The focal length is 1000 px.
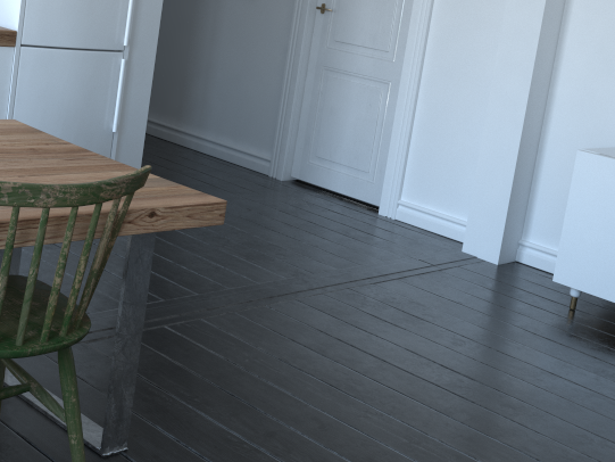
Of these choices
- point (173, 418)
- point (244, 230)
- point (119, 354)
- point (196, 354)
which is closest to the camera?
point (119, 354)

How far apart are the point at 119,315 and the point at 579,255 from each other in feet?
8.37

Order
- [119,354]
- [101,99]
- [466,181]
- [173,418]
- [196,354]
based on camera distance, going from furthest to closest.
[466,181] > [101,99] > [196,354] > [173,418] > [119,354]

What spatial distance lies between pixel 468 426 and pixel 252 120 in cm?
370

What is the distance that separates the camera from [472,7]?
5.39 metres

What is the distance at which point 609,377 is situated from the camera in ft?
12.7

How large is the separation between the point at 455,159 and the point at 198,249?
1.68 metres

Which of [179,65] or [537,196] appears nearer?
[537,196]

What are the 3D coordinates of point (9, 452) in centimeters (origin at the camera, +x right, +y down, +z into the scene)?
(-76, 56, 265)

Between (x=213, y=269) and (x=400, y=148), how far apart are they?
1.78 metres

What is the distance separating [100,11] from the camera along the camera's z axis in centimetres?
462

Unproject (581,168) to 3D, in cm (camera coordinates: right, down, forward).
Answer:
(122, -28, 446)

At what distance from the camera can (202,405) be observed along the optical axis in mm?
3091

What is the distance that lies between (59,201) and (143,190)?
0.48 metres

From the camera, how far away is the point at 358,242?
5.22 meters

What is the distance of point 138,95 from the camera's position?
5.05 m

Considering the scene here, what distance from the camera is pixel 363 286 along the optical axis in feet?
14.8

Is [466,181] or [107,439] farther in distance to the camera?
[466,181]

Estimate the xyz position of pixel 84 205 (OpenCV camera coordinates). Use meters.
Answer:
(-0.47, -0.05, 2.13)

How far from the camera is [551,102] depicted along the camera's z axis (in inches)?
202

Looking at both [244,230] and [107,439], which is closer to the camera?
[107,439]

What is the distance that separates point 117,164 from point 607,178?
7.96ft

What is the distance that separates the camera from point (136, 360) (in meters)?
2.69
